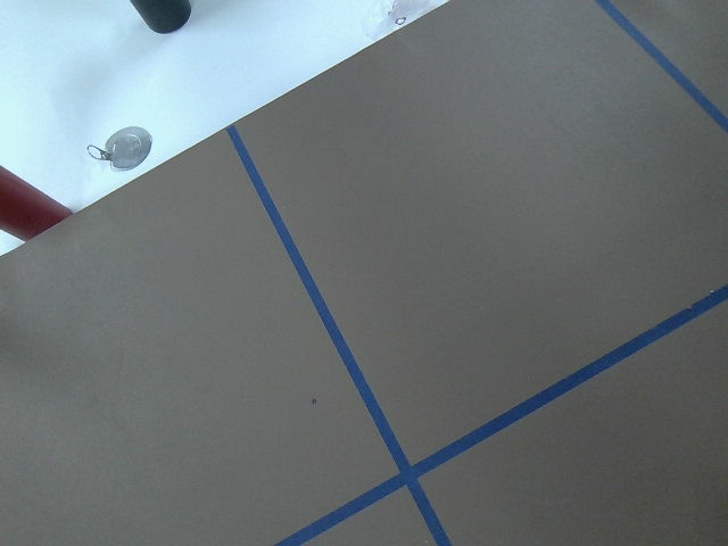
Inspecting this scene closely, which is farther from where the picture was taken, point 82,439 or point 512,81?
point 512,81

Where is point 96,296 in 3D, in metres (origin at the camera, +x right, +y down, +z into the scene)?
(-0.271, 0.021, 0.534)

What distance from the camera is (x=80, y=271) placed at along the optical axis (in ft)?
1.798

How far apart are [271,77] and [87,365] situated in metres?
0.425

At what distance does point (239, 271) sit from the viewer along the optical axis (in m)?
0.515

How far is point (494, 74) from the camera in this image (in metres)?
0.535

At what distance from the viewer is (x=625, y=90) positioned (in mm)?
505

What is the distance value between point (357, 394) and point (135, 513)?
0.219m

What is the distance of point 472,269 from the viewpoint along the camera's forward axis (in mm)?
475

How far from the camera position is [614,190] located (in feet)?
1.558

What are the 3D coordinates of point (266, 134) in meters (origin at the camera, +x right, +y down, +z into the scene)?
(-0.103, -0.149, 0.559)

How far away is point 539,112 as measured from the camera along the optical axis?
20.20 inches

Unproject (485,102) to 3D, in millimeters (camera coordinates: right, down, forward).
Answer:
(121, -172, 527)

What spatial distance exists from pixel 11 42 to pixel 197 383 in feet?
2.270

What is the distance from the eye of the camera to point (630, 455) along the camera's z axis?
40.6 centimetres

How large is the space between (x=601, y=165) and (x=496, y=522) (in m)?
0.323

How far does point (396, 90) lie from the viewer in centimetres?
54.9

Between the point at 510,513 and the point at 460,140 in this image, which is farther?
the point at 460,140

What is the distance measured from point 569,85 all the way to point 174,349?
1.506 ft

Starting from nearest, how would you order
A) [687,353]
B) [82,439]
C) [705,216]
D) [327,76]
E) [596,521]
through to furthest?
1. [596,521]
2. [687,353]
3. [705,216]
4. [82,439]
5. [327,76]

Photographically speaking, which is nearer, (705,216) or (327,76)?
(705,216)

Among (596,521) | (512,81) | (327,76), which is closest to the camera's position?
(596,521)

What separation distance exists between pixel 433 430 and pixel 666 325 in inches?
8.20
